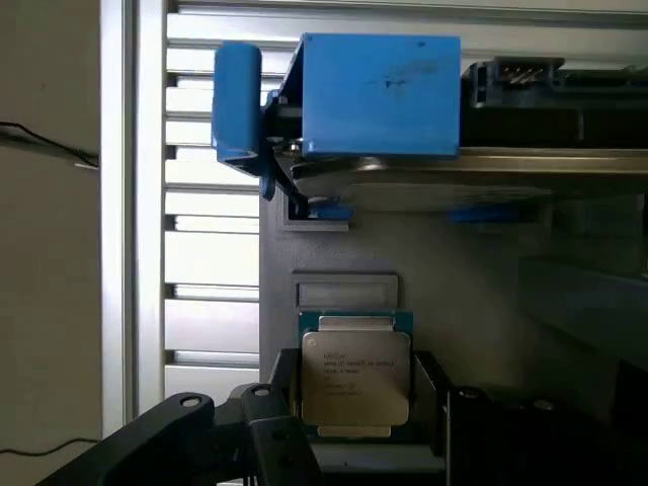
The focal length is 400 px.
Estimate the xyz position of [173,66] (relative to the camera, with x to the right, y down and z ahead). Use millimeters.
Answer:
(-84, -102, 222)

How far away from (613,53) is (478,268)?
0.463ft

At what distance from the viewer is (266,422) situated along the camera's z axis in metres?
0.09

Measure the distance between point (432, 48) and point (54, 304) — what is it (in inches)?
51.14

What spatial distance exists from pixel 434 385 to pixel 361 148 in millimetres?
82

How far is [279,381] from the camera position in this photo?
11.9 cm

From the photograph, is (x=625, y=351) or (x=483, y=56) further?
(x=483, y=56)

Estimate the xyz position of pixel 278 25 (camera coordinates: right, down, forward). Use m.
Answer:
(-0.025, -0.123, 0.220)

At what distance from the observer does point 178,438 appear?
90 mm

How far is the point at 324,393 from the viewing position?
0.14 metres

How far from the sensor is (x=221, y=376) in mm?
233

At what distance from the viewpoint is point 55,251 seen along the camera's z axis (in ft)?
3.56

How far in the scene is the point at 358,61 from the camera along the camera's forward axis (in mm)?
65

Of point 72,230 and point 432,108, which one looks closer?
point 432,108

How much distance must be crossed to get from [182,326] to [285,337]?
6.1 cm

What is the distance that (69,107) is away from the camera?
1.06 m

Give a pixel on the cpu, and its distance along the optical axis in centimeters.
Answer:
[354,380], 14.2 centimeters

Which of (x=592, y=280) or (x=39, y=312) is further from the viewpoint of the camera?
(x=39, y=312)
